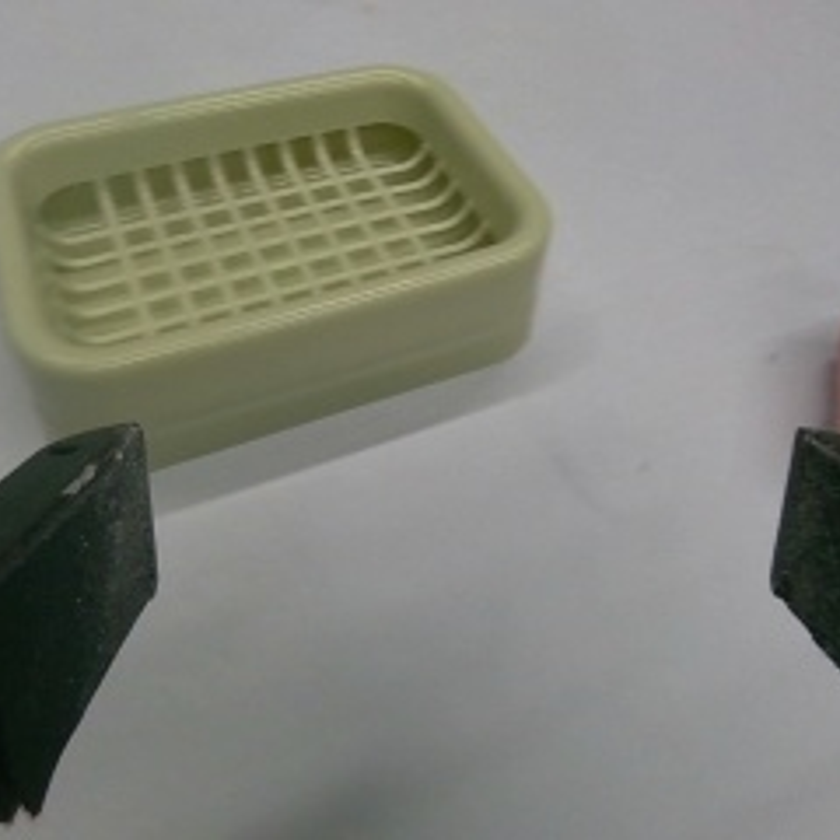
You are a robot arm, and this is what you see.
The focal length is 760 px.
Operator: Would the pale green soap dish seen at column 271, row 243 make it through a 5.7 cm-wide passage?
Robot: no
